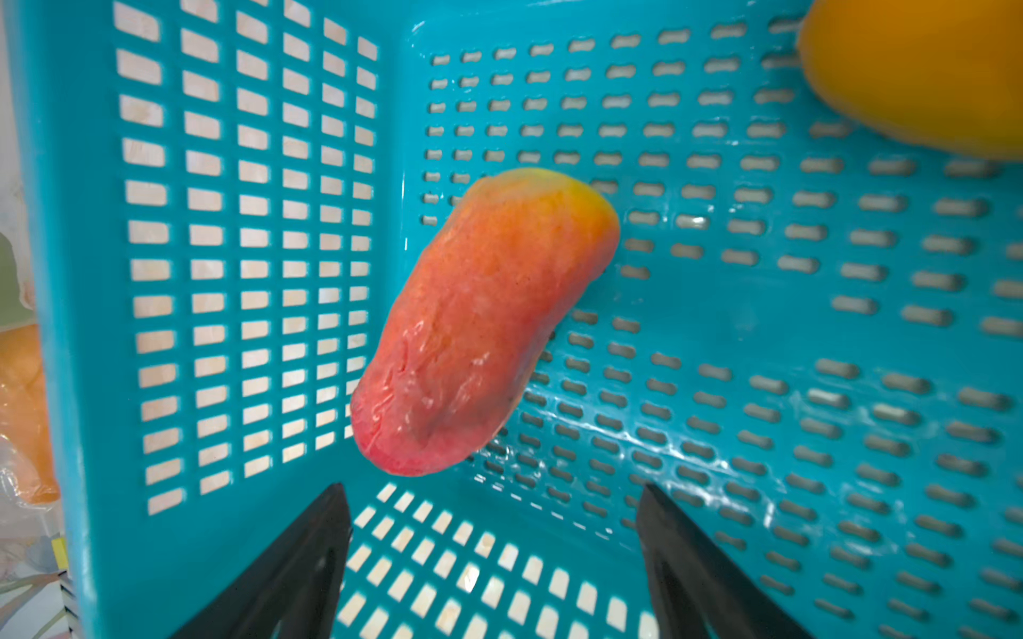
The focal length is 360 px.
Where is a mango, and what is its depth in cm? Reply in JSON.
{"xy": [480, 320], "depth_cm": 9.7}
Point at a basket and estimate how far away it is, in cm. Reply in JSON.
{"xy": [83, 278], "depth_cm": 9.8}
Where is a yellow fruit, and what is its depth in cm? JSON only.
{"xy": [912, 78], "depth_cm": 7.5}
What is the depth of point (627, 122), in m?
0.124
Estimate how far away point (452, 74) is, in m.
0.150
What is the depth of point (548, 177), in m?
0.103
